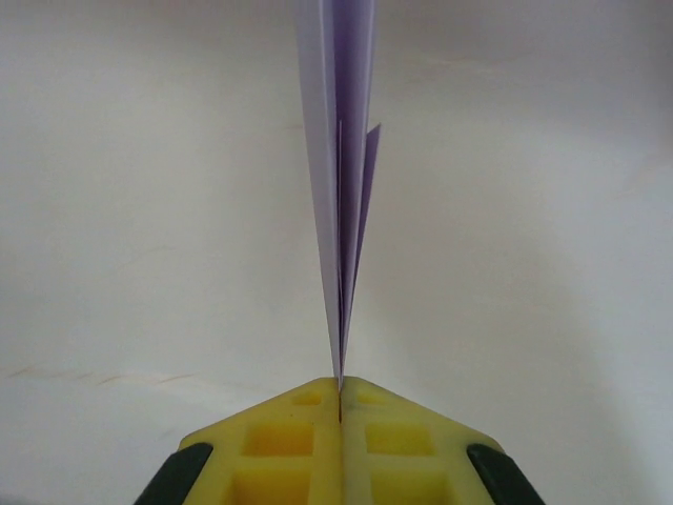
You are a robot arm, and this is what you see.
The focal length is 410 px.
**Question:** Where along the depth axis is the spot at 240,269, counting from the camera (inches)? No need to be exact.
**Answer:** 8

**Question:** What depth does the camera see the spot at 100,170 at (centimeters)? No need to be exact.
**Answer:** 21

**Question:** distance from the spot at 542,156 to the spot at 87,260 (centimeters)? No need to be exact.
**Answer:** 23

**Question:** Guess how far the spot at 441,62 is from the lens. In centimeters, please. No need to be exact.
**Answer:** 20

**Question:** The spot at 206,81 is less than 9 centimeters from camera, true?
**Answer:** no

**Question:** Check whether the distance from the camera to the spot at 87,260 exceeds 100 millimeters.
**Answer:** yes

